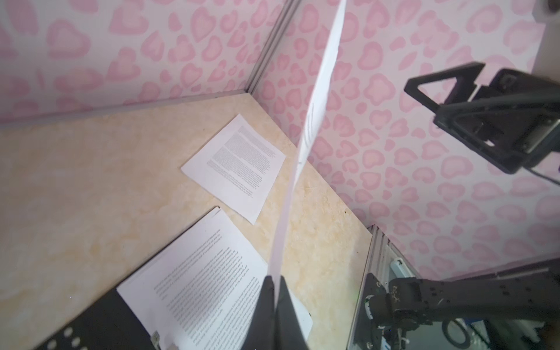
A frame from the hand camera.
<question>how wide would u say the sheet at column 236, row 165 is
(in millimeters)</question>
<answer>Around 211 millimeters</answer>
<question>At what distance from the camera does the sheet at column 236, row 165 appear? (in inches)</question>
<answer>Around 21.5 inches</answer>
